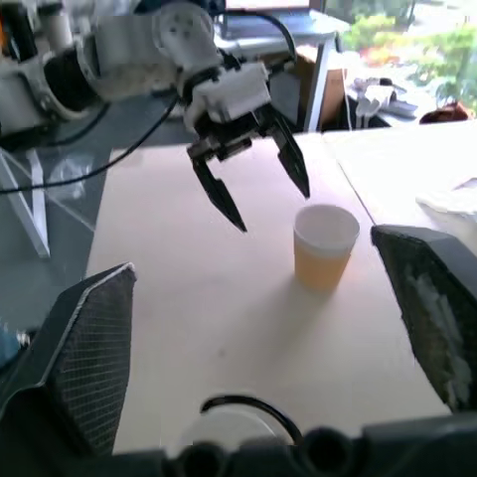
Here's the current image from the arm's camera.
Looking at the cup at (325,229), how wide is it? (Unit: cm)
My estimate is 6.5 cm.
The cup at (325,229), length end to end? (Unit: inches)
It measures roughly 3.9 in.
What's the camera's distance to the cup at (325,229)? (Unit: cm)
About 46.0 cm.
